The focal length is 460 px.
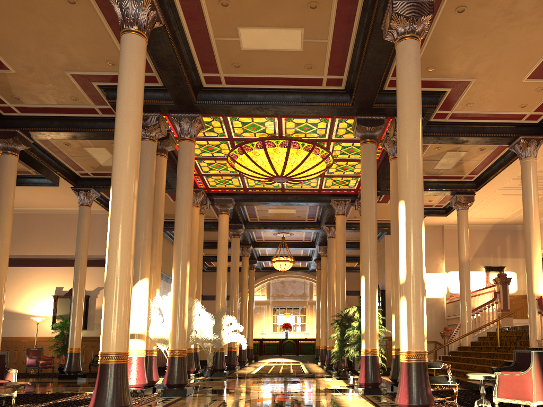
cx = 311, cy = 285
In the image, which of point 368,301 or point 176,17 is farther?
point 368,301

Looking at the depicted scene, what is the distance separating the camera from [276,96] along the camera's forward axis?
9.49 m

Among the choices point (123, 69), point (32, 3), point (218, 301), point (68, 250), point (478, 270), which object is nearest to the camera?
point (123, 69)

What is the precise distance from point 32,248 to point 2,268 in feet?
28.0

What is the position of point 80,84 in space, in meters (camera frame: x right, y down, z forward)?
(-4.62, -4.03, 9.25)

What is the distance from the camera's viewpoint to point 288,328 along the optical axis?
93.4ft

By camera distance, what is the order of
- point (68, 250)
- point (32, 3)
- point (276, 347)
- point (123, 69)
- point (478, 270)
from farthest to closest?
1. point (276, 347)
2. point (478, 270)
3. point (68, 250)
4. point (32, 3)
5. point (123, 69)

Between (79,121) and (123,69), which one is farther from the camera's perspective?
(79,121)

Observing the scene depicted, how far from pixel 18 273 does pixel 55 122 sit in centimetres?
938

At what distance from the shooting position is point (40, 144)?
12.0 m

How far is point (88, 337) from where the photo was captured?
17.4 m

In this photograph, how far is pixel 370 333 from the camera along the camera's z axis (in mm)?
9447

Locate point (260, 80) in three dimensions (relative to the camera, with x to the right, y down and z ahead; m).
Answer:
(-1.00, -4.06, 9.14)

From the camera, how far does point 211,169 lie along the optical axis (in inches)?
540

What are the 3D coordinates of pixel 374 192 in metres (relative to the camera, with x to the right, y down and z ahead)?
(1.39, -2.00, 9.85)

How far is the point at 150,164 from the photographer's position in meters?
9.77

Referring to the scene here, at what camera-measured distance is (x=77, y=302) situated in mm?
14031

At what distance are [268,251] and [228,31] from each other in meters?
18.4

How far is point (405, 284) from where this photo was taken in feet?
20.3

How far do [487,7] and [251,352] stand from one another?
851 inches

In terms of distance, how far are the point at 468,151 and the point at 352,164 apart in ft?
10.4

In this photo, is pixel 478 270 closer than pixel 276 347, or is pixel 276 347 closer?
pixel 478 270

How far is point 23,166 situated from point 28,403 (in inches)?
331
